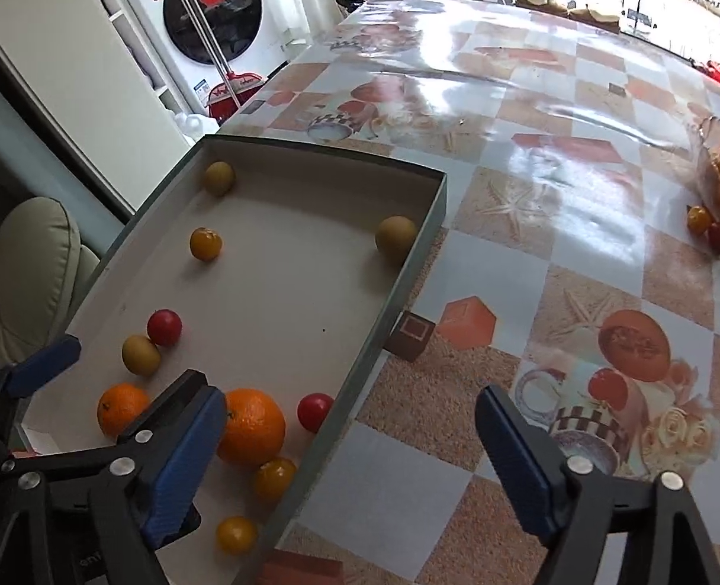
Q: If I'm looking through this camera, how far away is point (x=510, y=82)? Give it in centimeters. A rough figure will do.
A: 29 centimeters.
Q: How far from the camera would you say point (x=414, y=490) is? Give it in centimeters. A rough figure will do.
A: 16 centimeters.
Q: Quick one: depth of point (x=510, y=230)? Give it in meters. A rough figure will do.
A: 0.21 meters.
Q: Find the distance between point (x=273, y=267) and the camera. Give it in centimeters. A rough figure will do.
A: 23 centimeters.
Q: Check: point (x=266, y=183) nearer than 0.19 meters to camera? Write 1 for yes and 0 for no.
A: 0
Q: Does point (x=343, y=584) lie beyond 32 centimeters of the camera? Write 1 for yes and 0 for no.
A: 0
